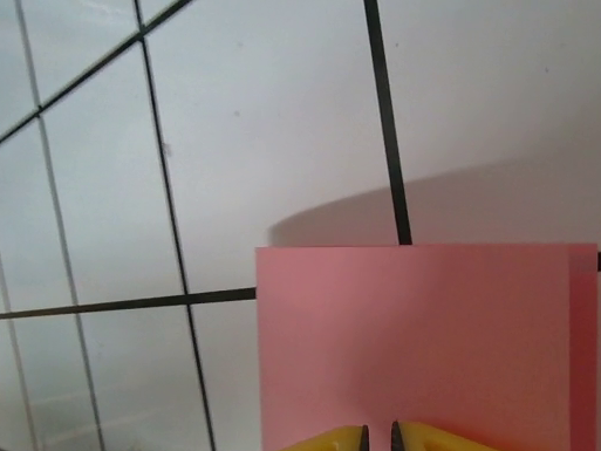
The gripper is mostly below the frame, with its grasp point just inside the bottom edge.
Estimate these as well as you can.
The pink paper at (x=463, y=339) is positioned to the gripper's right.
